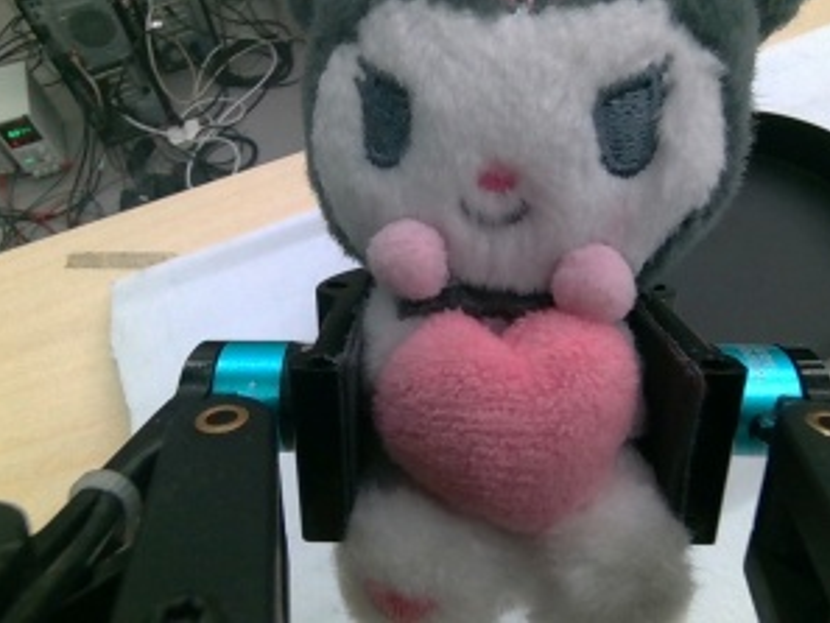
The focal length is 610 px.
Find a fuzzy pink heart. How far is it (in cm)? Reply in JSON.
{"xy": [507, 406], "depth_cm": 6.6}
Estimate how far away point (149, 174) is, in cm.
131.7
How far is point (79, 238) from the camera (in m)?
0.381
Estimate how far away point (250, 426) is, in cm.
6.9
